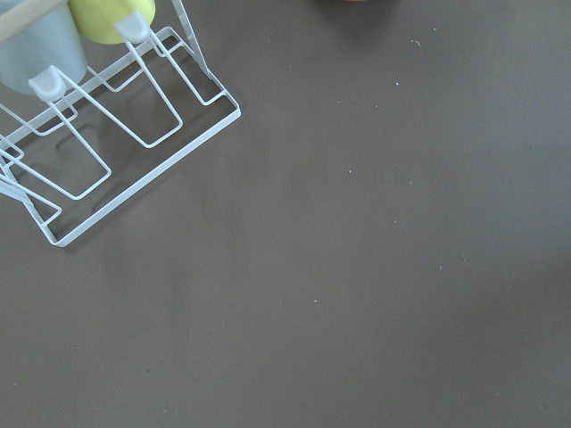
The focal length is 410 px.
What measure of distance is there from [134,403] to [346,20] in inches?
17.93

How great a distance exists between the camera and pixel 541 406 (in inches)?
14.10

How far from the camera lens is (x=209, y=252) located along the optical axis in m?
0.415

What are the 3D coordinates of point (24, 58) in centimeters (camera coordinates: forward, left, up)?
(33.0, 20.9, 12.6)

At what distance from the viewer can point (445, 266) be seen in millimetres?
392

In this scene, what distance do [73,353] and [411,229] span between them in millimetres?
348

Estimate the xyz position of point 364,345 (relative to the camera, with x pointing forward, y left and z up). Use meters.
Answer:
(0.380, -0.072, -0.118)

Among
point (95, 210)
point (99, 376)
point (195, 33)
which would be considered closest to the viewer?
point (99, 376)

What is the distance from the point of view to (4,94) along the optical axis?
479 mm

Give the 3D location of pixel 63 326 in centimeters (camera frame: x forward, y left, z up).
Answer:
(40.7, 21.8, -10.9)

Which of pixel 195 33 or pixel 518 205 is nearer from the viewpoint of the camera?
pixel 518 205

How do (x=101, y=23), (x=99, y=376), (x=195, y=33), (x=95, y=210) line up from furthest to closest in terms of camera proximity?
(x=195, y=33) → (x=95, y=210) → (x=99, y=376) → (x=101, y=23)

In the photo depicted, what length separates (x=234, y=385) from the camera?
1.248 feet

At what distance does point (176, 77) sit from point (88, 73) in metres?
0.101

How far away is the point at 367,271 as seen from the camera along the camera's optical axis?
397 mm

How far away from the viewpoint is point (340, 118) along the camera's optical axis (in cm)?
43.9

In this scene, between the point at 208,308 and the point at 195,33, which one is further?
the point at 195,33

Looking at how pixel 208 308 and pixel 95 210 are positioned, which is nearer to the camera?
pixel 208 308

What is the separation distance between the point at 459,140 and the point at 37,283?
0.453 m

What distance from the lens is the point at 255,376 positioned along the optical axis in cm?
38.1

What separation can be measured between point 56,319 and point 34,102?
0.252 m

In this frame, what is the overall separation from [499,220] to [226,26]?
1.191 feet

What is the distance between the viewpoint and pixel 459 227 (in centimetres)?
40.0
